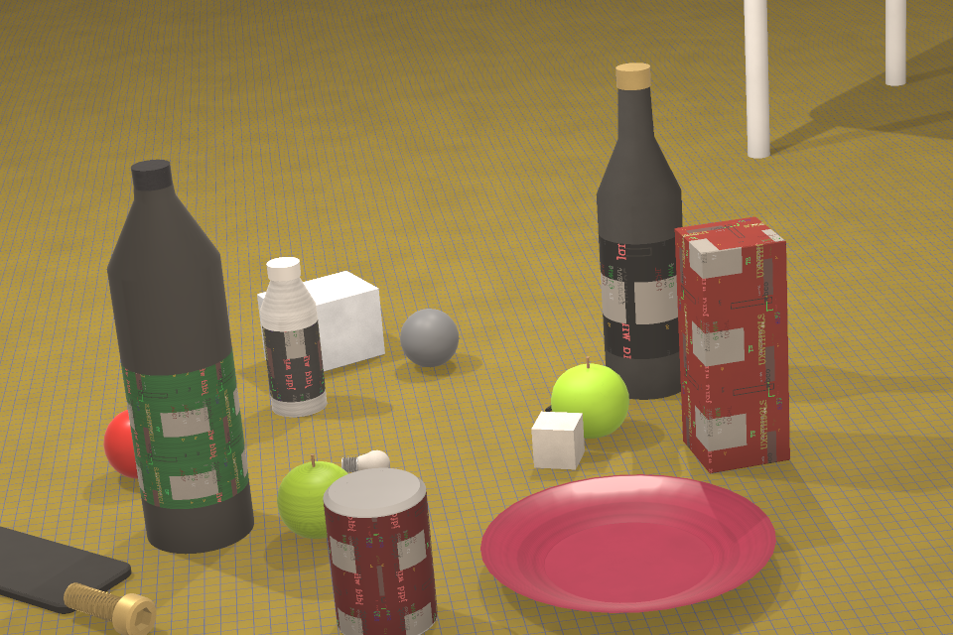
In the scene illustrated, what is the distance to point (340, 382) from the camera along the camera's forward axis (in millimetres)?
1873

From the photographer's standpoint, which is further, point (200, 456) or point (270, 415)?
point (270, 415)

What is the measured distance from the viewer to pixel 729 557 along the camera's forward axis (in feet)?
4.838

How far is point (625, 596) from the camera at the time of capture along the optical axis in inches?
56.64

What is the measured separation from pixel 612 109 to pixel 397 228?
21.36 inches

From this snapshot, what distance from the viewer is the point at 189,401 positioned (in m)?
1.517

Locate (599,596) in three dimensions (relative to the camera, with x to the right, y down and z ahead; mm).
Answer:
(90, 206, 1442)

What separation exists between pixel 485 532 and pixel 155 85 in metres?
1.711

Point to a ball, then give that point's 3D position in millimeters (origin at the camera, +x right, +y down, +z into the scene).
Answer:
[429,337], at (-45, 19, 1858)

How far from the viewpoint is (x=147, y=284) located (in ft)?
4.859

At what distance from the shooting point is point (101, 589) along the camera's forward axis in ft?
4.945

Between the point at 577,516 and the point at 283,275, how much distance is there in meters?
0.384

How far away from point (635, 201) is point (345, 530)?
1.582 ft

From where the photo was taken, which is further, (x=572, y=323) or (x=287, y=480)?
(x=572, y=323)

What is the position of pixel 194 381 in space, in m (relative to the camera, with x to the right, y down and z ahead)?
(-0.219, 0.050, 1.513)

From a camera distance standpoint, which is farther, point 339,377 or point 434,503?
point 339,377

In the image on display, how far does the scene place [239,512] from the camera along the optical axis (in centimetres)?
157.3

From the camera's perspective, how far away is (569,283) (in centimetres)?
208.3
